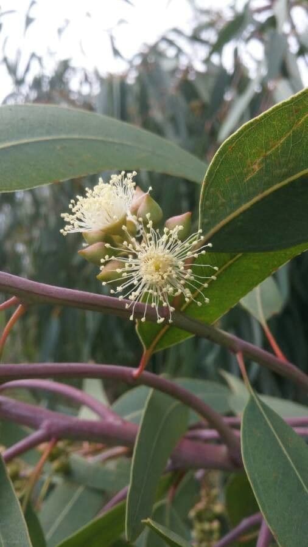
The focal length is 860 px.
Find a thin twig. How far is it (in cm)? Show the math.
Position in the image: (37, 473)
Endpoints: (22, 510), (52, 439)
Span in the image = √((52 - 22)² + (510 - 439)²) = 77 px
Physical span ≈ 2.2 cm
Distance = focal length · physical span / span in the image = 860 · 2.2 / 77 = 24.6 cm
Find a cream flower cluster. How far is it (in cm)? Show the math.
Position in the image: (140, 253)
Endpoints: (78, 196), (201, 305)
Span in the image = √((201 - 78)² + (305 - 196)²) = 164 px
Physical span ≈ 3.8 cm
Distance = focal length · physical span / span in the image = 860 · 3.8 / 164 = 19.9 cm
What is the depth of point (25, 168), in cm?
21.1
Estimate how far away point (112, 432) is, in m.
0.25
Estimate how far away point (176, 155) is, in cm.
24.9
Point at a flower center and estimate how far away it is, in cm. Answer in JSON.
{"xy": [156, 267], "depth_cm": 19.7}
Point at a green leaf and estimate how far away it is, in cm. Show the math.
Position in the image: (152, 456)
Endpoints: (129, 540), (168, 396)
Span in the image = √((168 - 129)² + (540 - 396)²) = 149 px
Physical span ≈ 3.9 cm
Distance = focal length · physical span / span in the image = 860 · 3.9 / 149 = 22.5 cm
